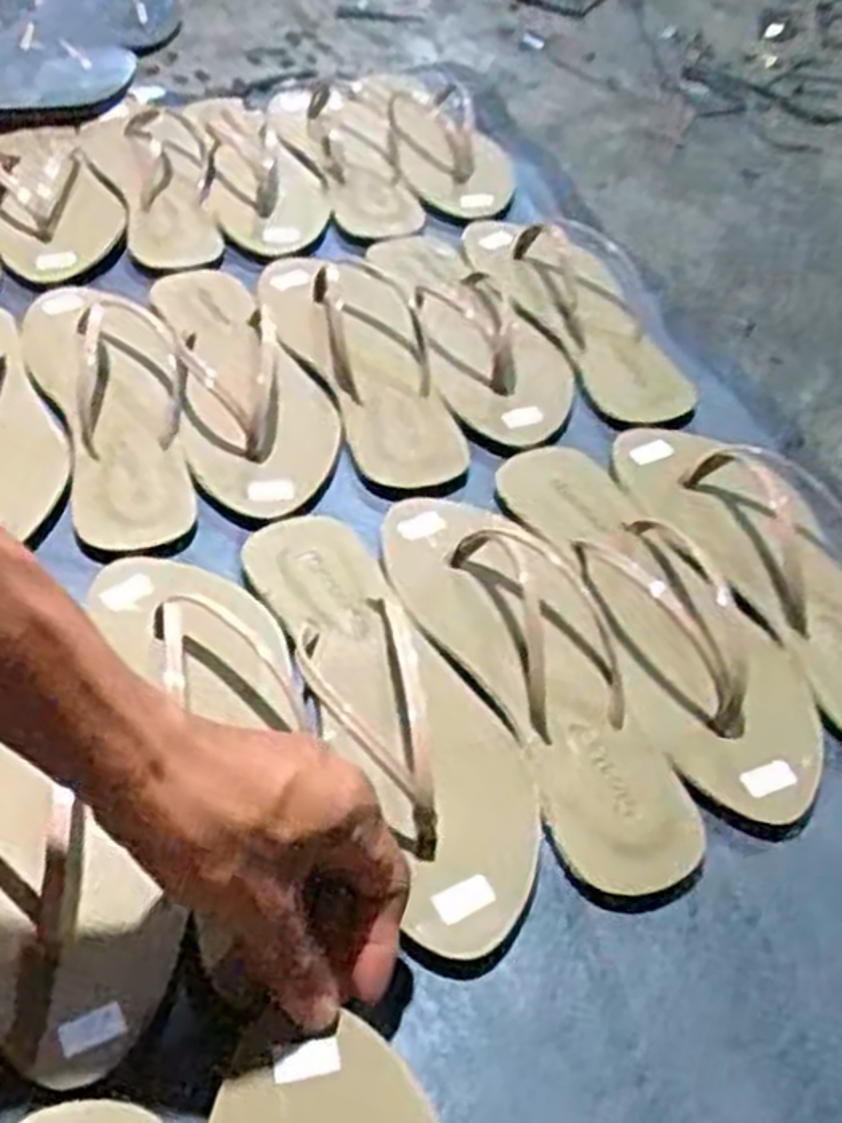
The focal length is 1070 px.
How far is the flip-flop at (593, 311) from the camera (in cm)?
74.7
